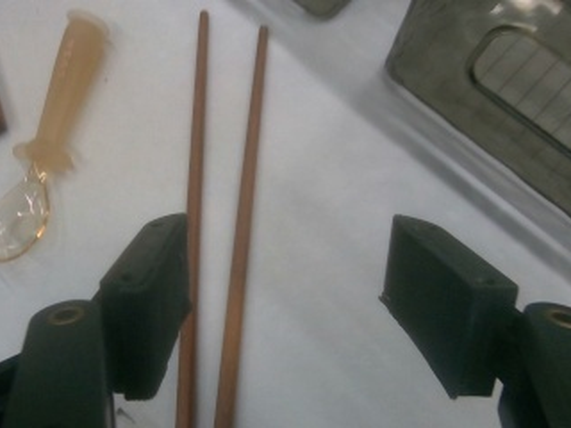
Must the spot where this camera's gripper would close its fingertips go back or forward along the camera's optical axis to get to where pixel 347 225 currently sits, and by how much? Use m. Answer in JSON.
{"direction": "forward", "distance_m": 0.066}

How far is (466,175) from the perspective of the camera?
0.186m

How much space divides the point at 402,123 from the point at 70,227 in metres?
0.166

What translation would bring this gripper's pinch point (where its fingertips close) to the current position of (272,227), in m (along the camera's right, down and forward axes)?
(-0.006, 0.000, 0.065)

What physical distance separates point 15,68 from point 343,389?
0.228 metres

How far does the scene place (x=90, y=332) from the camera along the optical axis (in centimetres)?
6.0

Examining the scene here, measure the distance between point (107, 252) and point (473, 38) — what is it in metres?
0.172

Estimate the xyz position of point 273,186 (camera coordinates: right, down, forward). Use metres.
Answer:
(-0.006, -0.013, 0.182)

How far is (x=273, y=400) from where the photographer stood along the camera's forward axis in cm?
15.9

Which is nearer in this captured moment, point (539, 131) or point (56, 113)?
point (539, 131)

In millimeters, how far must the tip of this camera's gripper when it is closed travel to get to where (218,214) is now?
73

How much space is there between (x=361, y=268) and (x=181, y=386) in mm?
92

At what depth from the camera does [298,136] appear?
18.9cm

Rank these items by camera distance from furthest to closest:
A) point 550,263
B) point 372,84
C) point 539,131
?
point 372,84
point 550,263
point 539,131

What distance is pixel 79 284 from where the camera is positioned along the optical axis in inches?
6.62

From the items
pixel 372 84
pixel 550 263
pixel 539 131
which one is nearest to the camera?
pixel 539 131

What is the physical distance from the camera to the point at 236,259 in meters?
0.173

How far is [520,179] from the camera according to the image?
0.606 ft

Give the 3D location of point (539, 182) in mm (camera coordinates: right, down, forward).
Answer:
(109, -13, 176)

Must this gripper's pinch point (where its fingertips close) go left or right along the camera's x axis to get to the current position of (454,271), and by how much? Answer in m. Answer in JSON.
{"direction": "right", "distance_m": 0.032}

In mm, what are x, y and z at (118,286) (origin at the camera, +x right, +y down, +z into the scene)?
(-30, 13, 68)

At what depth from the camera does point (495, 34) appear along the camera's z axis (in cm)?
13.8

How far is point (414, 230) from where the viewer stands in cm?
9.2

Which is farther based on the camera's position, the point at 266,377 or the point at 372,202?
the point at 372,202

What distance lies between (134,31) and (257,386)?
0.189m

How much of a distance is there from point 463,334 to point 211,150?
0.466 ft

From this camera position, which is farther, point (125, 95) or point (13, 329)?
point (125, 95)
